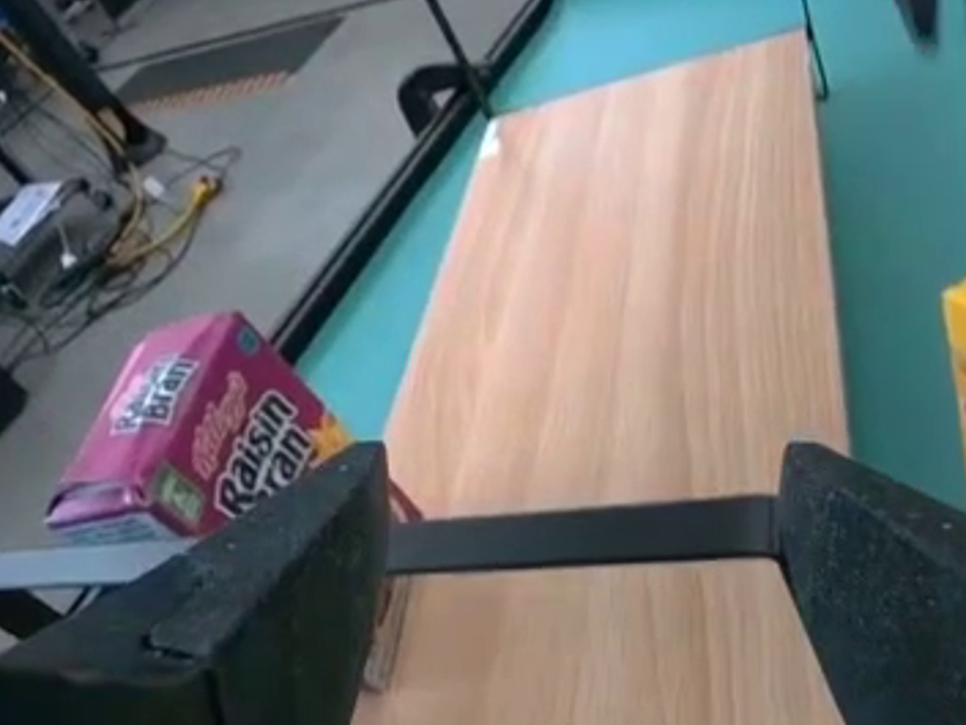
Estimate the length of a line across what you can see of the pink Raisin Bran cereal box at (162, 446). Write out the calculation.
True size ~ 8.1 cm
Edge pixels: (50, 521), (285, 365)
Apparent size = sqrt((285 - 50)**2 + (521 - 365)**2) = 282 px
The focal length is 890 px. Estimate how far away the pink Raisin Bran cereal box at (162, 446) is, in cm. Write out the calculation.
Distance = focal length * true size / apparent size = 890 * 8.1 / 282 = 25.6 cm
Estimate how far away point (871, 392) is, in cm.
35.2
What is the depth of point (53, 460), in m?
2.277
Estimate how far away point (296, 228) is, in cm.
262.3
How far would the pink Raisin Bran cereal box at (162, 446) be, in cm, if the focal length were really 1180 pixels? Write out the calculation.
Distance = focal length * true size / apparent size = 1180 * 8.1 / 282 = 33.9 cm
